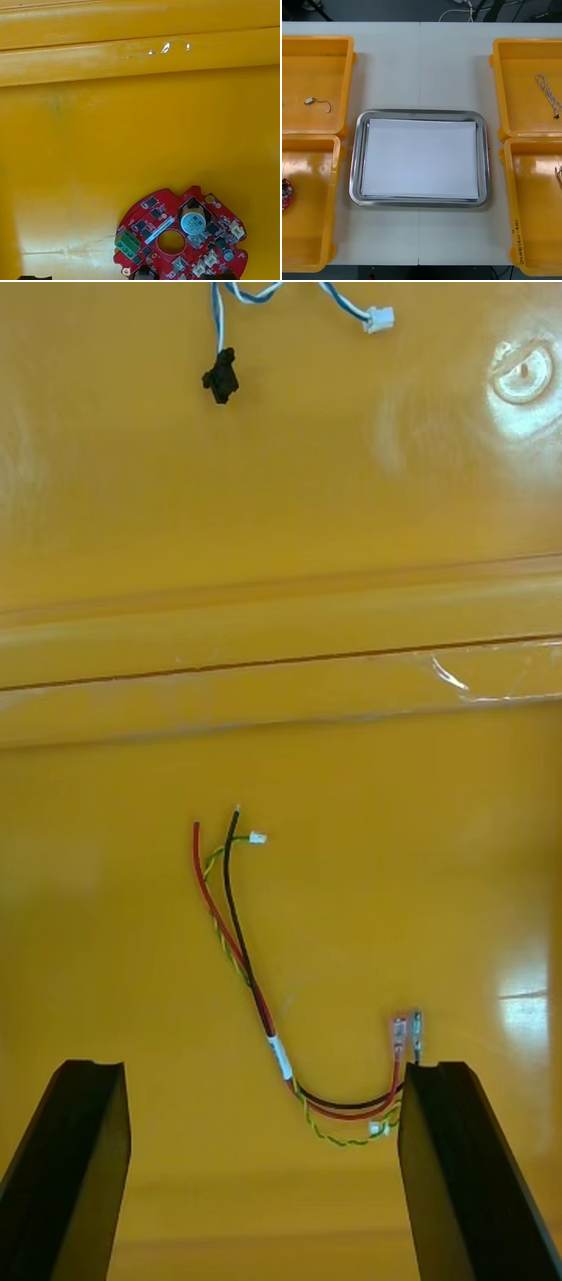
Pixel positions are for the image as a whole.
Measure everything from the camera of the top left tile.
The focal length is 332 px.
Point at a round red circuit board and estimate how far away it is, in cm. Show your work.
Pixel: (179, 256)
Opposite edges: (127, 278), (232, 213)
Span in pixels = sqrt((232 - 127)^2 + (278 - 213)^2) = 123 px
Physical span: about 9.2 cm
Distance = focal length * physical span / span in pixels = 332 * 9.2 / 123 = 24.8 cm
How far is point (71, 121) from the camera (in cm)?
21.6
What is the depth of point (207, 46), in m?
0.136
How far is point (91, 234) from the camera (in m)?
0.243
